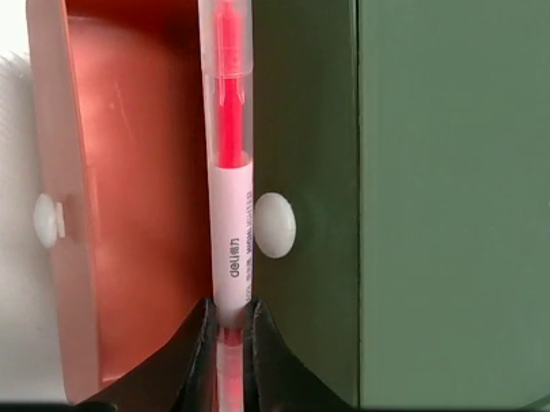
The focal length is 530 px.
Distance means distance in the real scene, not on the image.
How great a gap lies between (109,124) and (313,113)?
12.5cm

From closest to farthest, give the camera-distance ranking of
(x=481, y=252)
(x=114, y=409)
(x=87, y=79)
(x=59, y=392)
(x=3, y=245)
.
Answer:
(x=114, y=409)
(x=481, y=252)
(x=87, y=79)
(x=3, y=245)
(x=59, y=392)

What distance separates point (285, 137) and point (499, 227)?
82 mm

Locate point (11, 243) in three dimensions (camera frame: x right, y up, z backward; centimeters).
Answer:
(-15.3, -2.2, -30.1)

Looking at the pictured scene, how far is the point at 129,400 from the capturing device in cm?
7.5

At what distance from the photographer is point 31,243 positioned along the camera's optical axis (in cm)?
30.8

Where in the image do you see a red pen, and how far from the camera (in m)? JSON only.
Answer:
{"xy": [227, 121], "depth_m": 0.113}

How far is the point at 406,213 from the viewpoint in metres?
0.16

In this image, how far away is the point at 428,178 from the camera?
0.17 meters

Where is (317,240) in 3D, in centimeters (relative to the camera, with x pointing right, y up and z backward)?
(1.3, -1.1, -16.8)

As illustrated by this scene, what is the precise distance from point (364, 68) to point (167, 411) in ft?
0.36

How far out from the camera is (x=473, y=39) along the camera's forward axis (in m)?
0.17

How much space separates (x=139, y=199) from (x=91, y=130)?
3.9 cm

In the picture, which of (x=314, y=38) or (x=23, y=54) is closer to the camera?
(x=314, y=38)

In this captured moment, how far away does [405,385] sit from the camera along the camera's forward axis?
168 mm

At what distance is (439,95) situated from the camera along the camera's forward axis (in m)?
0.17

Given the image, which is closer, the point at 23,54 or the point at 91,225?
the point at 91,225

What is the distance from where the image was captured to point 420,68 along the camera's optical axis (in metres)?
0.16
